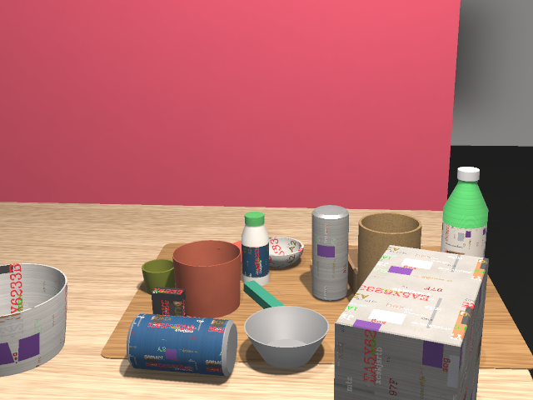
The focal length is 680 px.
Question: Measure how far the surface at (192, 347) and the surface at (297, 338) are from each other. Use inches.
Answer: 6.2 in.

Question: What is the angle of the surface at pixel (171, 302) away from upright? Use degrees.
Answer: 0°.

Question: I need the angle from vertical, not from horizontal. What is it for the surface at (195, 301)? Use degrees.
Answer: 3°.

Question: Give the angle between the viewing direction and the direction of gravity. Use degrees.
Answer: 72°.

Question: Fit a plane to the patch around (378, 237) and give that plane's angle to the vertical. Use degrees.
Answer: 1°.

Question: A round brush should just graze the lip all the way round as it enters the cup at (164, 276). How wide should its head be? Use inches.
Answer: 1.8 in.

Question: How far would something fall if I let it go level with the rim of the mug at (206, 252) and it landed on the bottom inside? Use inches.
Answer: 3.1 in.

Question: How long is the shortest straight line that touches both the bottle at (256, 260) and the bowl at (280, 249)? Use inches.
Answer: 0.5 in.

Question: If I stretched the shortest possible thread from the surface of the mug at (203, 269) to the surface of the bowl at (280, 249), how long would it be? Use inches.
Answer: 2.6 in.

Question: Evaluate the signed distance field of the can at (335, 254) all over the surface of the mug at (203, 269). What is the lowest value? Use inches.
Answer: 4.1 in.

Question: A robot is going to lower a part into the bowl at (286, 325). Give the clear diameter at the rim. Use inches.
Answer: 4.0 in.

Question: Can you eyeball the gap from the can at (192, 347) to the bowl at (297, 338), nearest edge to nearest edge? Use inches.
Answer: 0.4 in.

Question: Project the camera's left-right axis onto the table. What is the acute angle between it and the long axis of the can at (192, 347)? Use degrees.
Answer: 10°.

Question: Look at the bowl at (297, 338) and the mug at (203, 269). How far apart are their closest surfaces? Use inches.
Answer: 3.2 in.

